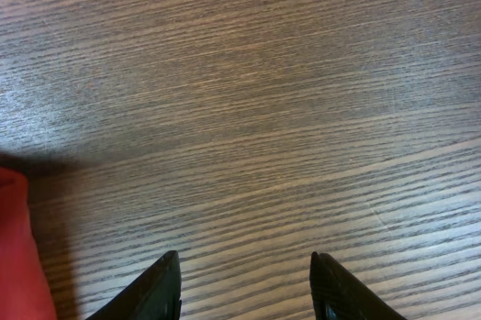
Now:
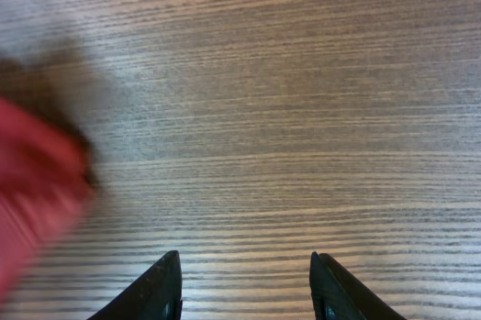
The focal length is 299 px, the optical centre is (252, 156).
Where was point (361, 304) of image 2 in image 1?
on the gripper
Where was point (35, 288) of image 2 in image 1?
out of view
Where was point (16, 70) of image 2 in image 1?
out of view
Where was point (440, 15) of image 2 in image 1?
out of view
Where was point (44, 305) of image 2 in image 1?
out of view
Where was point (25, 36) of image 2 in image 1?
out of view
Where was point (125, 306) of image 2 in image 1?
on the gripper
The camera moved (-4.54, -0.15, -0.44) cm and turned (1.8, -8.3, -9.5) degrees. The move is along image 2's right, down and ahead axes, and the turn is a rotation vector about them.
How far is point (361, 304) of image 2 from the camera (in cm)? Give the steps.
Match in image 1: it moves with the camera, so can't triangulate
Estimated depth ≈ 6.1 cm
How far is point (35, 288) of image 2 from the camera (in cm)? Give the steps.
Match in image 1: out of view, so can't triangulate
Estimated depth ≈ 20.9 cm
